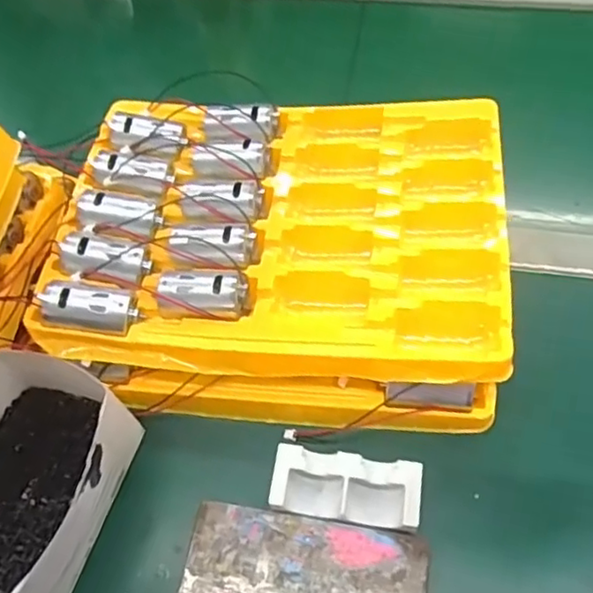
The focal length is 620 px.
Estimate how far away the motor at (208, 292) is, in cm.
43.8
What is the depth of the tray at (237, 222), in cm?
46.8
